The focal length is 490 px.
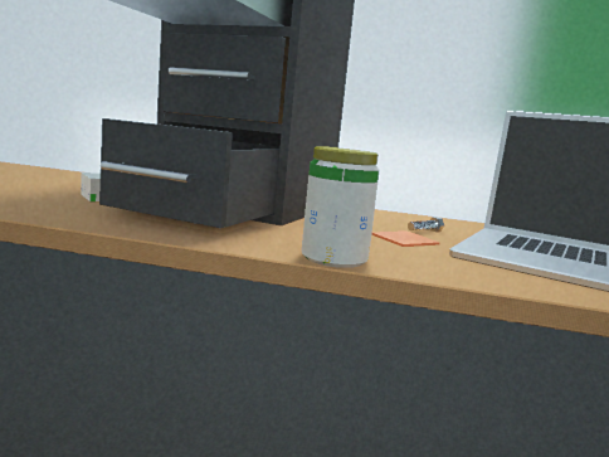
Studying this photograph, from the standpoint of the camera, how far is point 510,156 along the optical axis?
0.87 m

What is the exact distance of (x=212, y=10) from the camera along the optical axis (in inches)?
26.56

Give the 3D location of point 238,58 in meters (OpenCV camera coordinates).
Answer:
(-0.104, -0.268, 0.759)

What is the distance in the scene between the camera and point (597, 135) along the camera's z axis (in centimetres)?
79.9

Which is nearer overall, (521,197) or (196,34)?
(196,34)

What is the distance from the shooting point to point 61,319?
7.246 feet

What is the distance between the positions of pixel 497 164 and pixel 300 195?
365 millimetres

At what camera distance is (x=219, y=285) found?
2.85 meters

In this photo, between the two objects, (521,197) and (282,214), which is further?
(521,197)

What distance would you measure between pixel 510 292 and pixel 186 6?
1.842 feet

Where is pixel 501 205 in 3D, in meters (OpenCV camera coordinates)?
(0.354, -0.041, 0.873)

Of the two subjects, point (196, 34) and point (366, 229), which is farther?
point (196, 34)

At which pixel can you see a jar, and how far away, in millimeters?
(340, 207), 566 millimeters

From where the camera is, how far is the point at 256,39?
29.22 inches

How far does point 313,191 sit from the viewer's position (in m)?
0.58

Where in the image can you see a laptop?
(602, 205)

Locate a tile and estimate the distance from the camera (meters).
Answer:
[405,238], 0.767 meters

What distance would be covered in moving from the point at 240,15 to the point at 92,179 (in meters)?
0.37

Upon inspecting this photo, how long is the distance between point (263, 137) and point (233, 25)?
313mm

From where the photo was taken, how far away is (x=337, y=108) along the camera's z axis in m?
0.94
